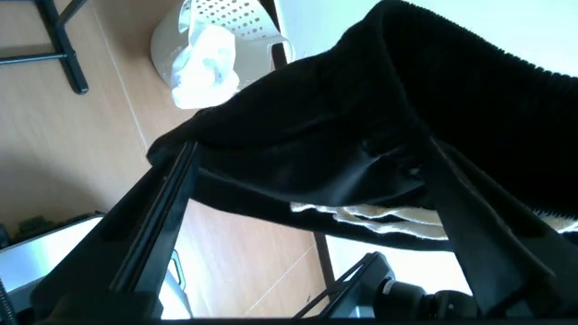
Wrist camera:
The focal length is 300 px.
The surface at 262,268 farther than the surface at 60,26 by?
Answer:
Something like 78.0 cm.
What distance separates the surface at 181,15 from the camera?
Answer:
I'd estimate 95.0 cm.
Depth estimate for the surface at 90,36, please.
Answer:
102.1 cm.
